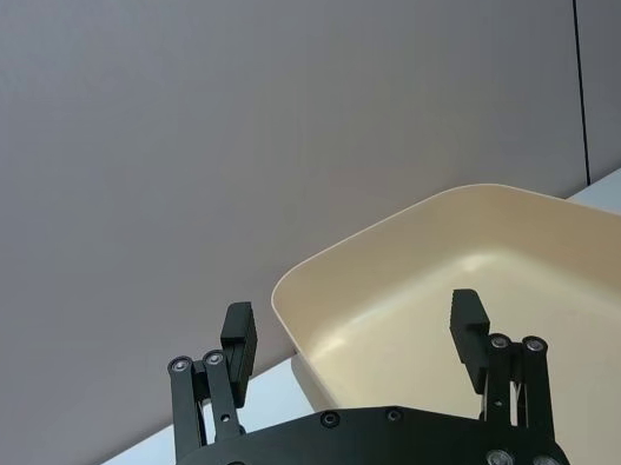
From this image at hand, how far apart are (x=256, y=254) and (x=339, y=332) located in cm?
10.1

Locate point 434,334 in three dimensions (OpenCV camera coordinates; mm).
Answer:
(102, 84, 381)

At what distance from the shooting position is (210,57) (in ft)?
1.05

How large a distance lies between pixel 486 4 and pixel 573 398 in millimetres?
327

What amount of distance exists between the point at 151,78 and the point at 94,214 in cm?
10.0

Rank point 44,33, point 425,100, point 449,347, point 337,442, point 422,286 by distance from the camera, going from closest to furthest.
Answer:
point 337,442, point 44,33, point 449,347, point 425,100, point 422,286

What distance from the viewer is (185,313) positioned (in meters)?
0.37

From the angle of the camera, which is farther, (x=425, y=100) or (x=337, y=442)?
(x=425, y=100)

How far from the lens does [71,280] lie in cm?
32.8

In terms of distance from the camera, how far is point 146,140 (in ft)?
1.05

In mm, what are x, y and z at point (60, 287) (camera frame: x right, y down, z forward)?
(-172, 38, 327)

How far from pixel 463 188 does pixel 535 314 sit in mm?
130

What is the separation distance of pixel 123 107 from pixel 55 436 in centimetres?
24.9

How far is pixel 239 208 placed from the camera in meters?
0.36

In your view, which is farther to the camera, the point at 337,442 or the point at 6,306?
the point at 6,306

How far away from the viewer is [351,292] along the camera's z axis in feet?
1.36

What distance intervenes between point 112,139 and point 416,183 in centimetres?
25.7

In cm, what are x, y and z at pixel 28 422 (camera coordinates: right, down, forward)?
(-20.3, 13.7, 34.6)

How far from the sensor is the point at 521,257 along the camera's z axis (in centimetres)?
41.7

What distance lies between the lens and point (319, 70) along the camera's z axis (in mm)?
354

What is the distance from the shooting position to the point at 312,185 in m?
0.38

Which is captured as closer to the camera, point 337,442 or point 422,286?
point 337,442

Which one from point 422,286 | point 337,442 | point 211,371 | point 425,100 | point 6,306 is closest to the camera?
point 337,442
